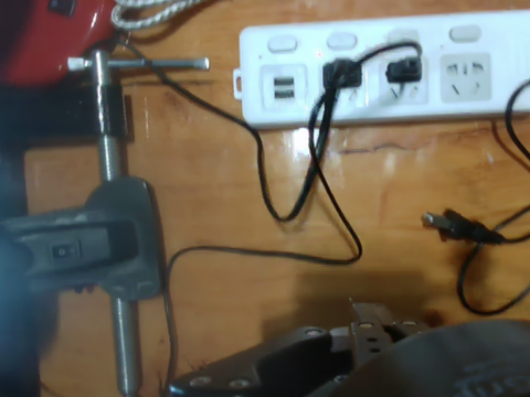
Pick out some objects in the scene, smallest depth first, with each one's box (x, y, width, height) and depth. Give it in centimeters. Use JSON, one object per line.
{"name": "black power plug", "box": [385, 56, 38, 28], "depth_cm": 33.2}
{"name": "black power plug", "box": [322, 58, 40, 31], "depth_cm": 34.8}
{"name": "black power plug", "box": [422, 210, 84, 35], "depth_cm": 36.5}

